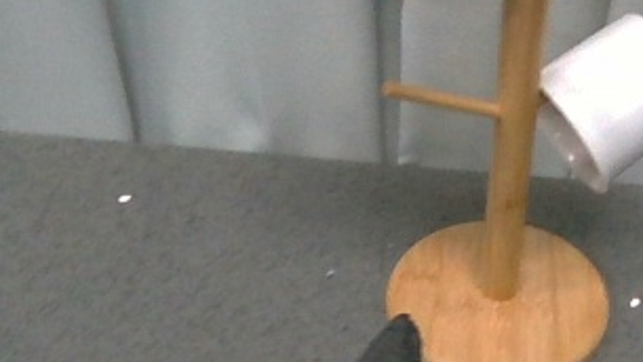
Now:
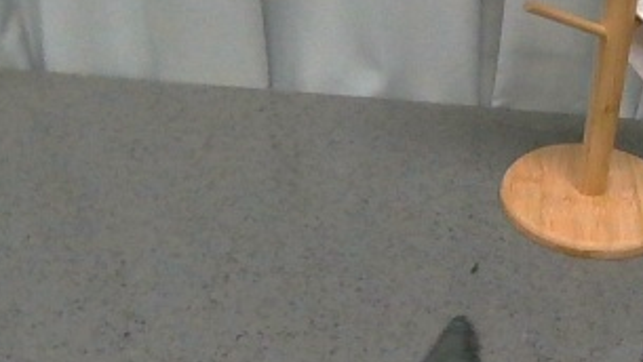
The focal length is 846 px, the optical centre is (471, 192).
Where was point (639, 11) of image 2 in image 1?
[544, 84]
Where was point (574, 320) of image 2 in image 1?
out of view
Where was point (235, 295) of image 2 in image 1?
out of view
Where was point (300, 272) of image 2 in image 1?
out of view
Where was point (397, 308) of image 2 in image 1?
out of view
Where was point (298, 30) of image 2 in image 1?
[162, 73]
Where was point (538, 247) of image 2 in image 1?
out of view
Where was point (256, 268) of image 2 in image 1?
out of view
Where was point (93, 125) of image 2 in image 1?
out of view
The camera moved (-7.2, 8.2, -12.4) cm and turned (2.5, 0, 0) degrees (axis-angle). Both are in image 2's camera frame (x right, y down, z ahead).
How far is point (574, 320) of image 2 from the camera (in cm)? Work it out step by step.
Same point in image 1: out of view, so can't triangulate
Estimated depth: about 51.9 cm
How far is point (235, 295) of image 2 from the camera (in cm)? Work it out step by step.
Same point in image 1: out of view, so can't triangulate
Estimated depth: about 51.9 cm
